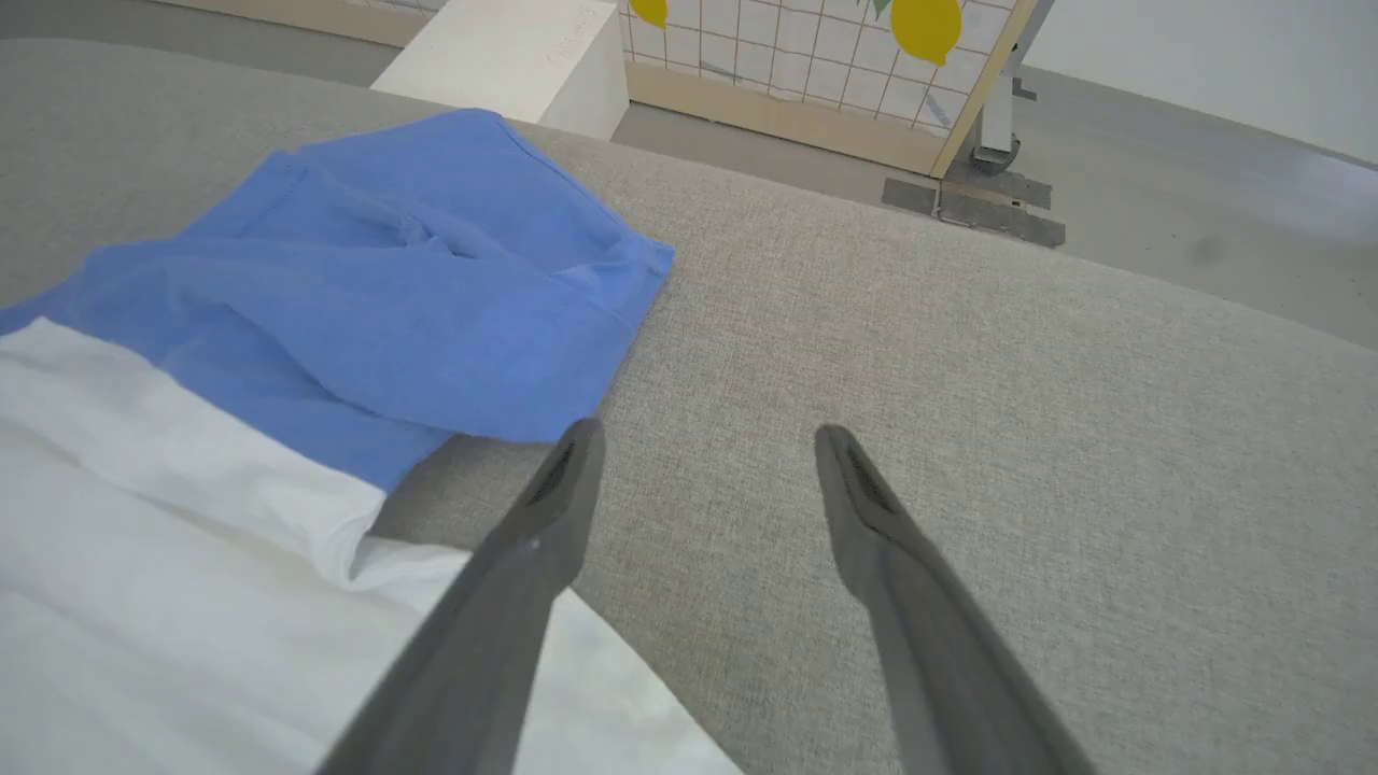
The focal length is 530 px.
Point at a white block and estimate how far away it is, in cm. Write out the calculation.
Position in the image: (519, 57)
Edges: (421, 30), (625, 75)
Size in pixels = √((625 - 421)² + (75 - 30)²) = 209 px
True size ≈ 26.3 cm
Distance = focal length × true size / size in pixels = 530 × 26.3 / 209 = 66.7 cm
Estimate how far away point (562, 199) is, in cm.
24.4
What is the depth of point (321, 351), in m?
0.16
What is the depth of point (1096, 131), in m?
0.79
